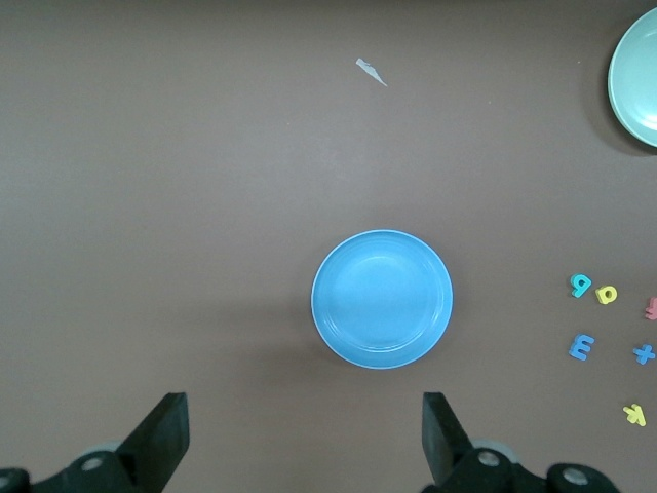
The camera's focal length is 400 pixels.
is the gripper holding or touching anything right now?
no, nothing
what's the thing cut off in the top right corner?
a pale teal plate or dish
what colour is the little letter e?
the letter e is blue.
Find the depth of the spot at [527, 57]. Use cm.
55.3
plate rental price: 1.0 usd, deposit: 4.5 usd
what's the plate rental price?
1.0 usd
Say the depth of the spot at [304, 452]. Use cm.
59.3
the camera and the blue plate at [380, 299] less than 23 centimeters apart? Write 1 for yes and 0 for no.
0
